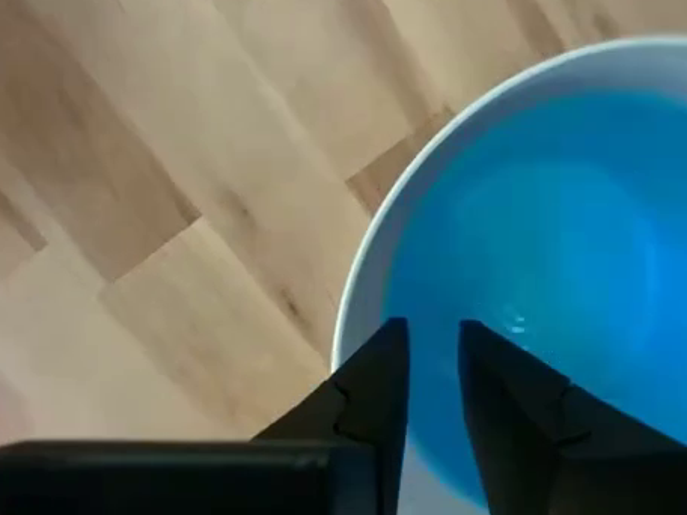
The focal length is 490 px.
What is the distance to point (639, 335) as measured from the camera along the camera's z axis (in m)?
0.161

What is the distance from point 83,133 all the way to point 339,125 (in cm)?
8.0

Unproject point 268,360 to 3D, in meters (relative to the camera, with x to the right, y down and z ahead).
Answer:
(-0.025, 0.036, 0.172)

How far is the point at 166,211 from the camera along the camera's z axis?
16.5 cm

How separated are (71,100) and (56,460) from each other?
0.503ft

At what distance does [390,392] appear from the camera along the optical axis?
0.071 meters

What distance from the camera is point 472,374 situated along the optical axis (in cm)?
9.0

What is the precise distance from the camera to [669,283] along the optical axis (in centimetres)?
15.5

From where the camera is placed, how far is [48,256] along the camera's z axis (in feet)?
0.546

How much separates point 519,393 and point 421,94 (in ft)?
0.390

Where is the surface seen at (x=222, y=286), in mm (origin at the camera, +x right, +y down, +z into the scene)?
(-40, 10, 169)

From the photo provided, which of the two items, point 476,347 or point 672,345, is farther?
point 672,345

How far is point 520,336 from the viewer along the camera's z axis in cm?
16.6

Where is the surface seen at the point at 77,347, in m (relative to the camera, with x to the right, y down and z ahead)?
(-0.087, 0.030, 0.171)

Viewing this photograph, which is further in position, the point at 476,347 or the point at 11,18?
the point at 11,18

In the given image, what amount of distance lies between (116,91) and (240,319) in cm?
8.2

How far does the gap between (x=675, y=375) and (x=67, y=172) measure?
0.693 feet

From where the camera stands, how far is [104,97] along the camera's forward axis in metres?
0.161

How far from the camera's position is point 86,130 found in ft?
0.531
